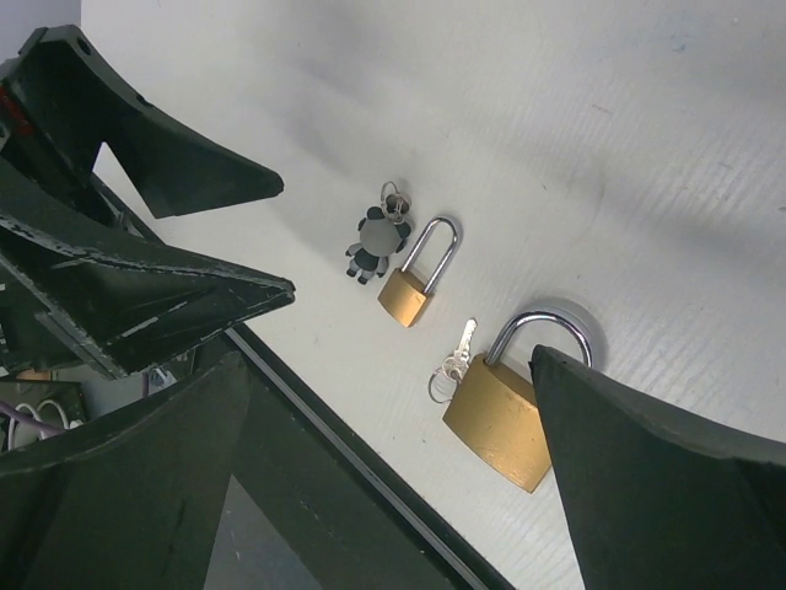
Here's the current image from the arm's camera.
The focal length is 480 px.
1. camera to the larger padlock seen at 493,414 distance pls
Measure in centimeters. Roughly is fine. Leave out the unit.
27
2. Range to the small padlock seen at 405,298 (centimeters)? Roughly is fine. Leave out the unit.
30
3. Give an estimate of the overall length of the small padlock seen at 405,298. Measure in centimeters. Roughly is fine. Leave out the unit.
7
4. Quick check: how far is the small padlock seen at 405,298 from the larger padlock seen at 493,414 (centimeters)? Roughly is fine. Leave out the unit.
9
